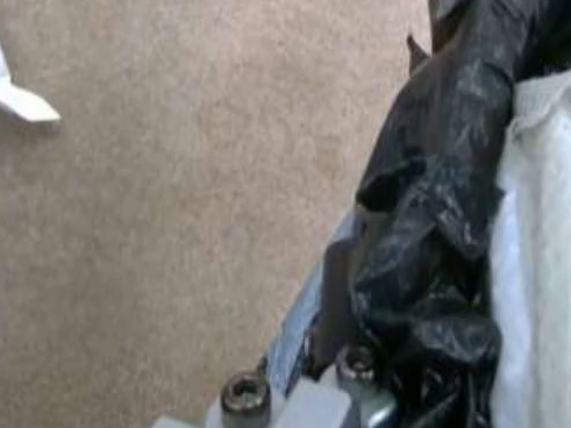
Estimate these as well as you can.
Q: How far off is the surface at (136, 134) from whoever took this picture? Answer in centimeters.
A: 52.7 cm
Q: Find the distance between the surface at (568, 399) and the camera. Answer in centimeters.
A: 8.6 cm
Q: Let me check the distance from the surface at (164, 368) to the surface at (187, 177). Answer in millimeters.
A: 136 mm
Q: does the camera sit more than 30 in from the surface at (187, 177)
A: no
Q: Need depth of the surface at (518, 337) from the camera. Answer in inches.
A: 3.7 in
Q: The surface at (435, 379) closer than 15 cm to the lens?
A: yes
